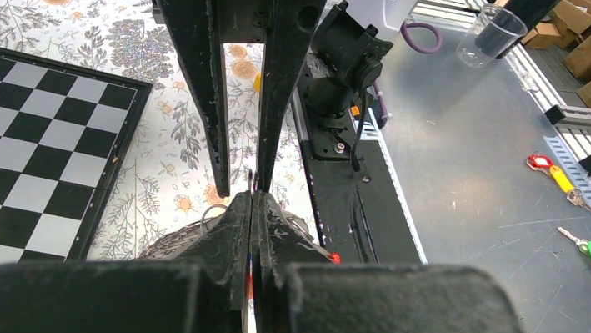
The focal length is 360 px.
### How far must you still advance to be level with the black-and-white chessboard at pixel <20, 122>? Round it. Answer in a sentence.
Only counting the approach direction, the black-and-white chessboard at pixel <20, 122> is forward of the fingertip plane by 19 cm.

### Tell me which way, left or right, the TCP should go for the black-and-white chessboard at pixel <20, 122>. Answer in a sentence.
The black-and-white chessboard at pixel <20, 122> is positioned to the gripper's left.

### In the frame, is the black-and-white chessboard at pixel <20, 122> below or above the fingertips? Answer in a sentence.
In the frame, the black-and-white chessboard at pixel <20, 122> is above the fingertips.

